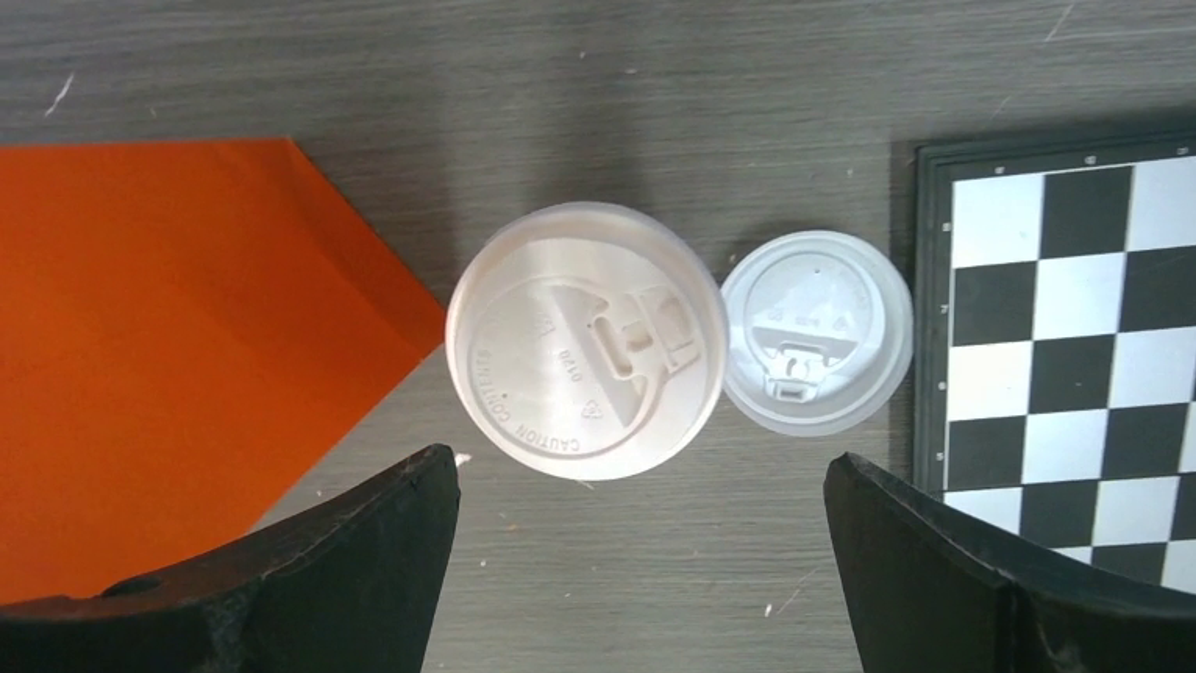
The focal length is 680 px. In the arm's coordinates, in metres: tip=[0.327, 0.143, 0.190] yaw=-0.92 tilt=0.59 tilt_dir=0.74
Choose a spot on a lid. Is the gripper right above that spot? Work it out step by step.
Lid: pixel (815, 295)
Where the gripper would land: (655, 385)
Offset right in the picture ~ 0.067 m
Offset up in the picture ~ 0.011 m
Picture right, in the arm's axes = (cos(yaw), sin(yaw)) = (cos(-0.92), sin(-0.92)) = (0.606, -0.796)
Picture up, in the arm's axes = (-sin(yaw), cos(yaw)) = (0.796, 0.606)
Move = offset right * picture right + offset up * picture up = 0.067 * (0.606, -0.796) + 0.011 * (0.796, 0.606) = (0.049, -0.047) m
Goal = tip + move = (0.327, 0.143) + (0.049, -0.047) = (0.376, 0.096) m
Length of the move = sqrt(0.049**2 + (-0.047)**2) = 0.068 m
Lined up (within 0.02 m)? 0.068 >= 0.02, so no
